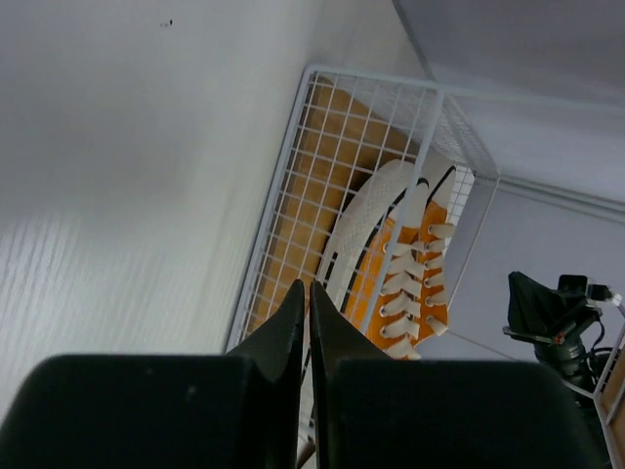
Question: camera to the spot at pixel [273, 116] distance pls
Tell me briefly.
Answer: Looks like 21.4 cm.

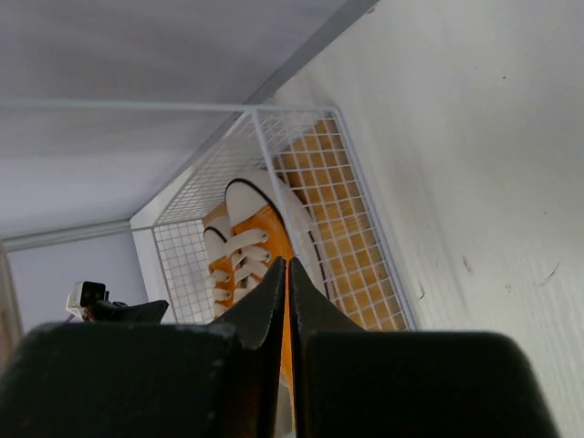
Question: camera to the spot at pixel [312, 99] distance pls
Tell me briefly.
Answer: Looks like 31.8 cm.

